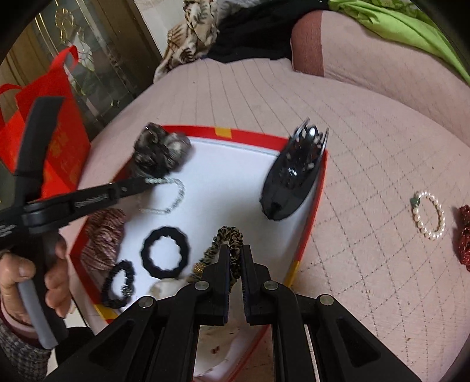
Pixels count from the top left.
I want to know how far the thick black scrunchie @ <164, 252> is from the camera. (Unit: millimeters) About 170 mm
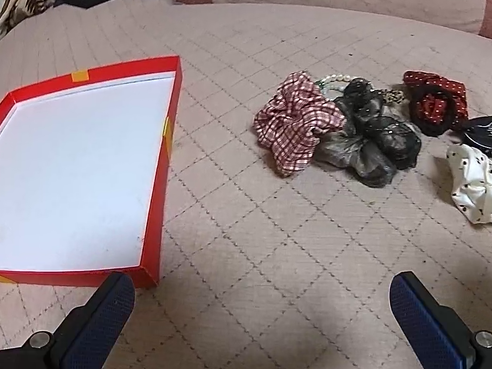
I want to know how far the white cherry scrunchie @ <490, 192> is from the camera. (Unit: millimeters) About 195 mm
